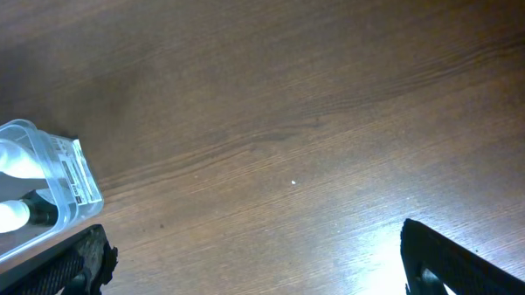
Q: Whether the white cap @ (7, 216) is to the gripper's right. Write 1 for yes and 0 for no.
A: 0
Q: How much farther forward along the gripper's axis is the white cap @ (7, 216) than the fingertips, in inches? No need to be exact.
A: 6 inches.
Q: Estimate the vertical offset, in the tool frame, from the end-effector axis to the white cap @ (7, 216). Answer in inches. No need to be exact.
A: Down: 5 inches.
